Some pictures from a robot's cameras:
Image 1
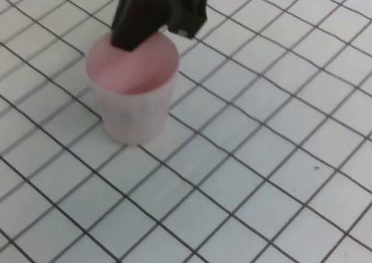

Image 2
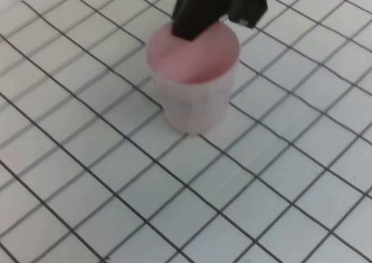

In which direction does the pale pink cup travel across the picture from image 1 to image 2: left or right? right
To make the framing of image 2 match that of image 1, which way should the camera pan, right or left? right
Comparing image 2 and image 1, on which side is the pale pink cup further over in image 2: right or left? right
